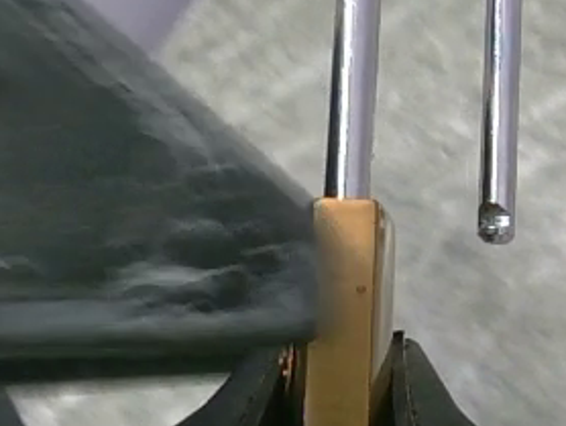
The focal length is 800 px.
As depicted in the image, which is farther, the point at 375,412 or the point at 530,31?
the point at 530,31

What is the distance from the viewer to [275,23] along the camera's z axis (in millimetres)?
453

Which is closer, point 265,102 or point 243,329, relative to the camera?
point 243,329

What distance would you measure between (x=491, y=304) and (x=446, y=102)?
0.329 ft

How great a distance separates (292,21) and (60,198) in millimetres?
387

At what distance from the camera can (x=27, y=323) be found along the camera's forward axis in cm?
7.1

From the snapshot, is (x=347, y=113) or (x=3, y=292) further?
(x=347, y=113)

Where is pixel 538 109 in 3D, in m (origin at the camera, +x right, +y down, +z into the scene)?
(0.112, -0.046, 0.344)

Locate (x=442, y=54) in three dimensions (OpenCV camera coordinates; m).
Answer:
(0.077, -0.076, 0.383)

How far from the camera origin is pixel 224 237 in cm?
7.6

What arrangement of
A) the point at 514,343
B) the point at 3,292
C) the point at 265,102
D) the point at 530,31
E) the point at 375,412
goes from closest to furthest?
the point at 3,292 < the point at 375,412 < the point at 514,343 < the point at 530,31 < the point at 265,102

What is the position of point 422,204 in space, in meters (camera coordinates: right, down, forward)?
(0.064, -0.004, 0.363)

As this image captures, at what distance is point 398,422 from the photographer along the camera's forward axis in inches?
3.82

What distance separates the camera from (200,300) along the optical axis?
73 mm

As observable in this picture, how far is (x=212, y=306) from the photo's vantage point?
73mm

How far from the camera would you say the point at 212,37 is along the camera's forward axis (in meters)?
0.479

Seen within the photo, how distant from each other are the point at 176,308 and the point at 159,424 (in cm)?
35.9

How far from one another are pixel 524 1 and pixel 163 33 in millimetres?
252

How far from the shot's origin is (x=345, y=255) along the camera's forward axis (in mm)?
109

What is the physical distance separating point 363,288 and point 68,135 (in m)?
0.047

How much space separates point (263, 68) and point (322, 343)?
0.355 metres

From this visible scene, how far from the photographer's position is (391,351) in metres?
0.128

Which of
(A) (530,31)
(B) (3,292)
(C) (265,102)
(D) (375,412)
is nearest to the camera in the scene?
(B) (3,292)
